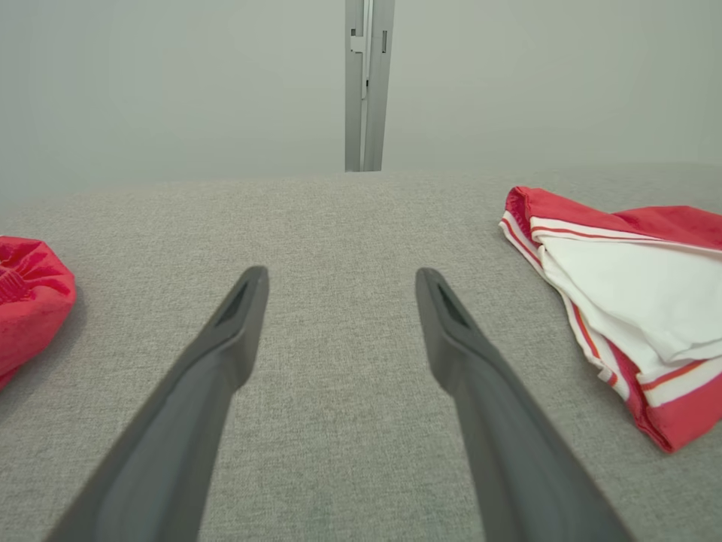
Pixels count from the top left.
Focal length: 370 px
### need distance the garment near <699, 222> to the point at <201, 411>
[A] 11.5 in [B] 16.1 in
[B]

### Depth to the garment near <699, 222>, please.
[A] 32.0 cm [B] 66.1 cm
[A]

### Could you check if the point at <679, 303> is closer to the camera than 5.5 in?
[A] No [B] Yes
[A]

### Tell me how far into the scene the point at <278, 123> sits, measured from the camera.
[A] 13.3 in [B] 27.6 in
[B]

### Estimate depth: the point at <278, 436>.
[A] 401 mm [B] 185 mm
[B]

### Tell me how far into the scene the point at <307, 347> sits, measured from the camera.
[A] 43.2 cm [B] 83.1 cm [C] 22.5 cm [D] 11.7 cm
[C]

